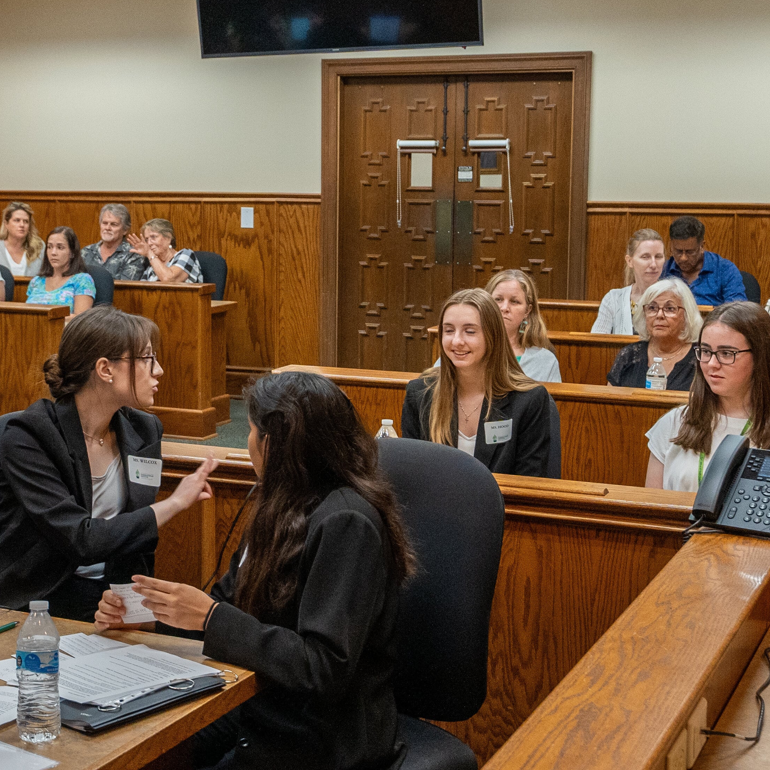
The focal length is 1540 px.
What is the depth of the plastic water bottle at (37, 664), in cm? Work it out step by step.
Opposite edges: (37, 600), (38, 744)
True span ≈ 19.4 cm
Span in pixels = sqrt((38 - 37)^2 + (744 - 600)^2) = 144 px
Depth = focal length * true span / span in pixels = 1540 * 19.4 / 144 = 207.5 cm
